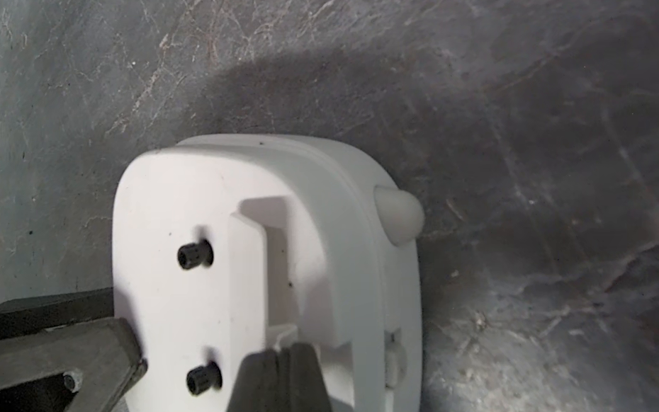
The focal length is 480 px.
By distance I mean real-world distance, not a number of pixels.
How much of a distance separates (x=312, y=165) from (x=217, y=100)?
0.070 m

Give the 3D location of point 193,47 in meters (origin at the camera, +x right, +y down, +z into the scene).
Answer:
(-0.053, -0.057, 0.172)

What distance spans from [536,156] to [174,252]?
0.303 feet

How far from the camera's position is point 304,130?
0.147 m

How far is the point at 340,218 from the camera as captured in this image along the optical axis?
0.109 meters

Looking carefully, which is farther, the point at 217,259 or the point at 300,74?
the point at 300,74

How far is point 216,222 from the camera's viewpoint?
118mm

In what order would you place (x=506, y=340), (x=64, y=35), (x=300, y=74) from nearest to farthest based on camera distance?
(x=506, y=340), (x=300, y=74), (x=64, y=35)

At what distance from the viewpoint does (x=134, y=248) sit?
0.461 feet

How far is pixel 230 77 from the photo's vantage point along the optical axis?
162 millimetres

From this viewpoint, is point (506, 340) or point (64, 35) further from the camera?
point (64, 35)

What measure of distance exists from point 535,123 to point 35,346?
14.5 centimetres

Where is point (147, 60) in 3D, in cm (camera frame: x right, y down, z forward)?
(-7.9, -5.8, 19.0)

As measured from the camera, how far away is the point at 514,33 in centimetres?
10.9

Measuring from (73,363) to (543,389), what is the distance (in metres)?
0.124

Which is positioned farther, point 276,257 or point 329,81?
point 329,81

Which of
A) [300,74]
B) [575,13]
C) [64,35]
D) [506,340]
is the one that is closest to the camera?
[575,13]

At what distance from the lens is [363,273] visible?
111 mm

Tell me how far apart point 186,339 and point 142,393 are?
0.106ft

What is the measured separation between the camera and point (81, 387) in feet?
0.467

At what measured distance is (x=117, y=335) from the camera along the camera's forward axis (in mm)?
144

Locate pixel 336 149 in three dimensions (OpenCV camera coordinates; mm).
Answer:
(1, -15, 128)

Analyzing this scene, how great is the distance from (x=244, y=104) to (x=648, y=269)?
116mm
